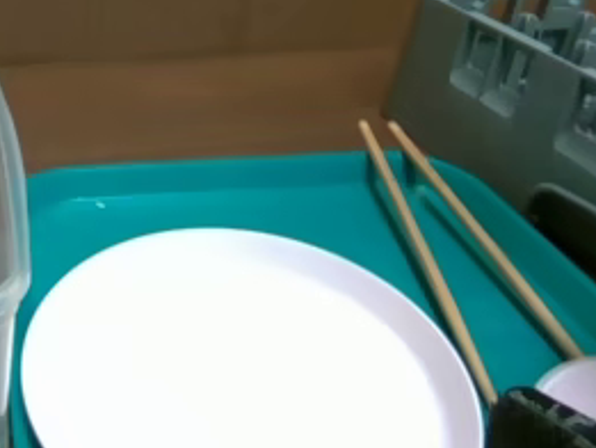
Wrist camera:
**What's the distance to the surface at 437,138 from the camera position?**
56.1 cm.

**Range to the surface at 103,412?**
29.8 cm.

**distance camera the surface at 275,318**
36.7 cm.

